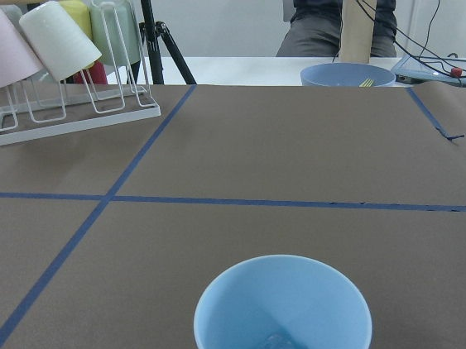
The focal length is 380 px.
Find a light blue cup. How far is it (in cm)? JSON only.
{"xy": [295, 295], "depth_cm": 21.3}
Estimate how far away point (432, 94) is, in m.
0.668
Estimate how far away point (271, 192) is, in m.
0.413
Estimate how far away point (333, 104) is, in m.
0.640
